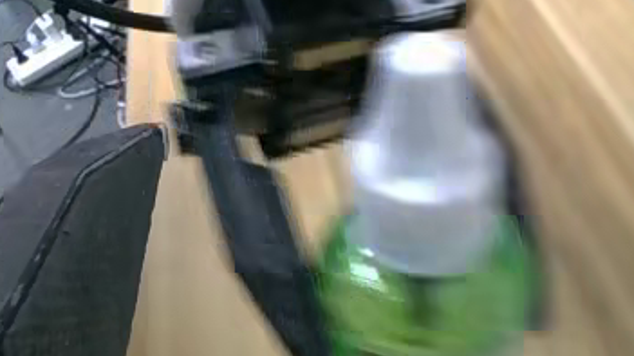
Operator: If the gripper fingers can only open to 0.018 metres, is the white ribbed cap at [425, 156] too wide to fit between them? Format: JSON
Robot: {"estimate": true}
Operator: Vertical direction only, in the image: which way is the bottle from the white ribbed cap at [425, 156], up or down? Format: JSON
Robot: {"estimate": "down"}
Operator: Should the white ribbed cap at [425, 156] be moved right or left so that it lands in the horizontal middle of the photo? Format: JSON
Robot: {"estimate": "left"}
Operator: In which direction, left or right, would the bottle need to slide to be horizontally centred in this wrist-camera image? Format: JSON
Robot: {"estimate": "left"}
